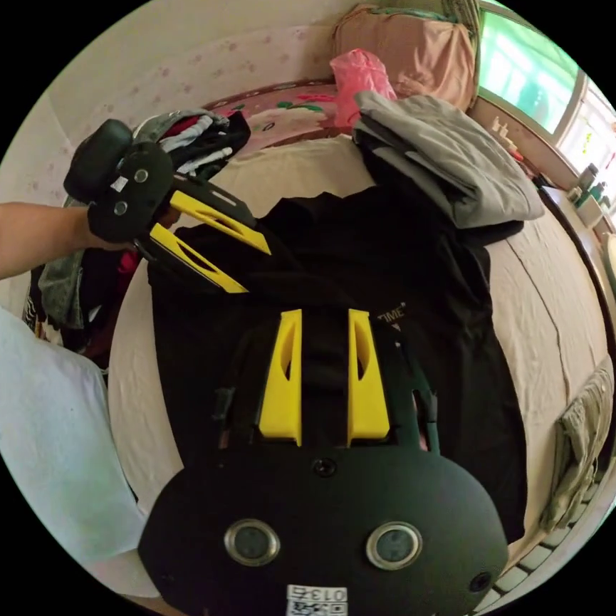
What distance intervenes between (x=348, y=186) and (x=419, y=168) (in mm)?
130

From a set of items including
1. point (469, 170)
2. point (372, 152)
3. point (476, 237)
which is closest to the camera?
point (469, 170)

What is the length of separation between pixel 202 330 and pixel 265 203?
23.3 cm

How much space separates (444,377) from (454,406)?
41 millimetres

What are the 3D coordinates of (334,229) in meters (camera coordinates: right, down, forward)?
(0.036, -0.111, 0.268)

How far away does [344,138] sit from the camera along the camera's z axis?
1.262ft

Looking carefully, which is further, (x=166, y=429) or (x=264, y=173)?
(x=264, y=173)

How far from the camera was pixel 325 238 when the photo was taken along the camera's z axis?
26.5 centimetres

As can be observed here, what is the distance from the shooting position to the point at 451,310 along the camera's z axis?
21.7cm

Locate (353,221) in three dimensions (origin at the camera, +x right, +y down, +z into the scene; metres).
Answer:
(0.065, -0.128, 0.272)

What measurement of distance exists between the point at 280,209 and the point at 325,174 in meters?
0.162

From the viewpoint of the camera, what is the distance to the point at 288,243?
0.885ft

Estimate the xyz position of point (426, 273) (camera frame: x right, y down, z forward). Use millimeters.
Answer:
(155, -46, 231)

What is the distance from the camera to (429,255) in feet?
0.734

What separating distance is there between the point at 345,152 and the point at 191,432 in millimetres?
573

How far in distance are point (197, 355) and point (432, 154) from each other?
16.70 inches

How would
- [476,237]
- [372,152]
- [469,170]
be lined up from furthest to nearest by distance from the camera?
[372,152] → [476,237] → [469,170]

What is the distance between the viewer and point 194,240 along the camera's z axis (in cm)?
28.8

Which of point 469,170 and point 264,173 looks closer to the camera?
point 469,170

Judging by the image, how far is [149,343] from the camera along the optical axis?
25.0 cm

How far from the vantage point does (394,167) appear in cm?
27.6

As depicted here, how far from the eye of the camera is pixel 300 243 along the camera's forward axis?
267 millimetres

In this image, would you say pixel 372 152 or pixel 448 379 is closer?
pixel 448 379
